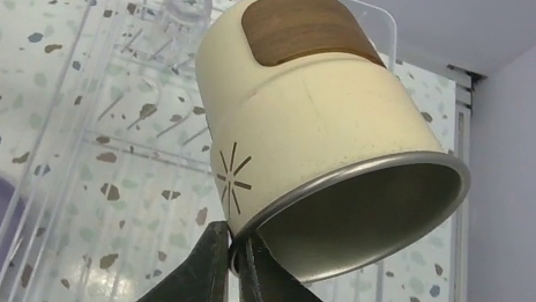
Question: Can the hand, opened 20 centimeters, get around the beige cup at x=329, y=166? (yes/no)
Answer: Yes

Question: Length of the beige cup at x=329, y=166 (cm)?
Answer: Roughly 10.5 centimeters

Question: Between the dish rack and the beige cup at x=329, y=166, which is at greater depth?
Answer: The dish rack

